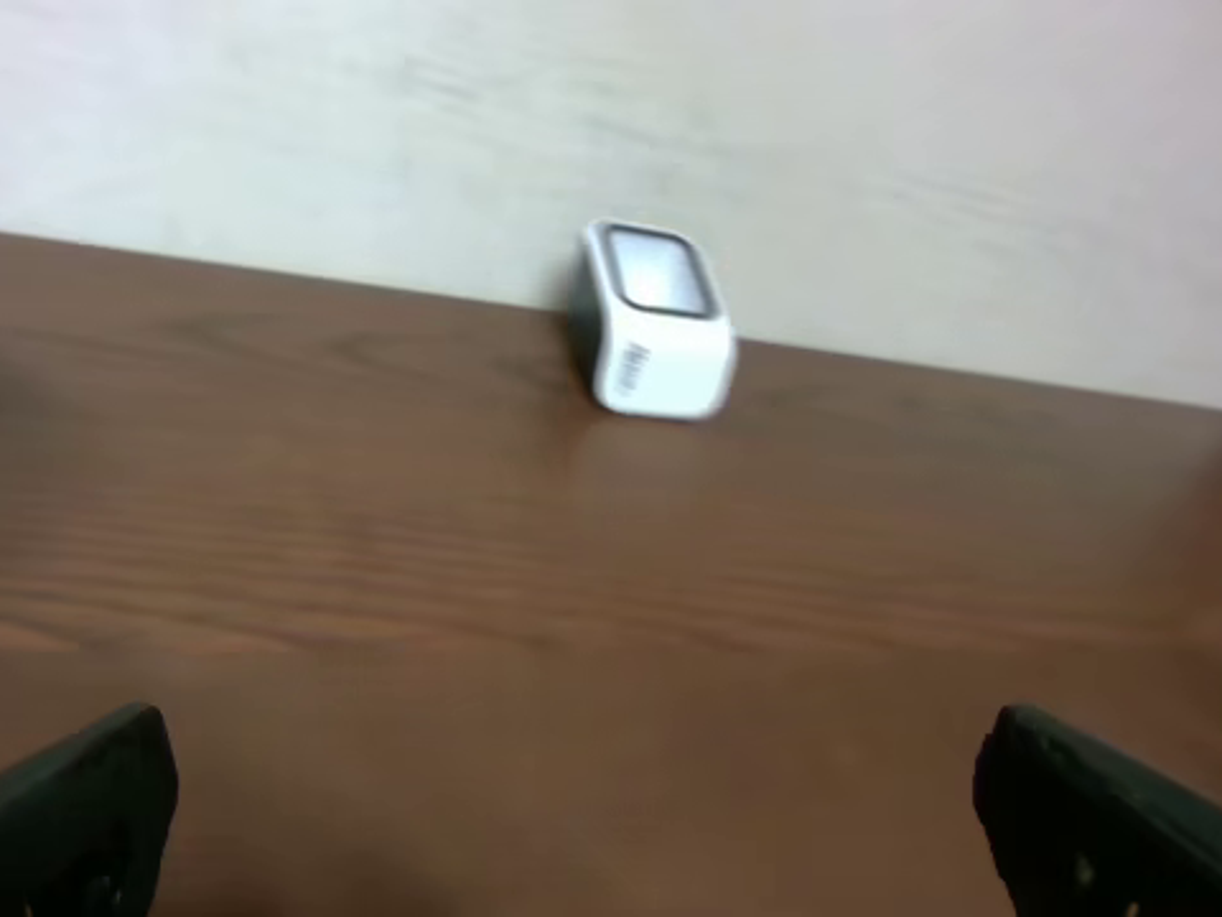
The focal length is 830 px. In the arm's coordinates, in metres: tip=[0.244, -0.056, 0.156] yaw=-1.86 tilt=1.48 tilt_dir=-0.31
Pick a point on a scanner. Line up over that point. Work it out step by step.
Scanner: pixel (655, 319)
Going straight down, the gripper lands: below the image
Gap right in the image ~ 0.076 m
Gap up in the image ~ 0.401 m
Image right, in the arm's axes = (cos(yaw), sin(yaw)) = (cos(-1.86), sin(-1.86)) = (-0.285, -0.958)
Image up, in the arm's axes = (-sin(yaw), cos(yaw)) = (0.958, -0.285)
Move = gap right * image right + gap up * image up = 0.076 * (-0.285, -0.958) + 0.401 * (0.958, -0.285) = (0.362, -0.187) m
New position = tip + move = (0.244, -0.056) + (0.362, -0.187) = (0.606, -0.243) m
Length of the move = sqrt(0.362**2 + (-0.187)**2) = 0.407 m
Already lined up (within 0.02 m)? 0.407 >= 0.02, so no
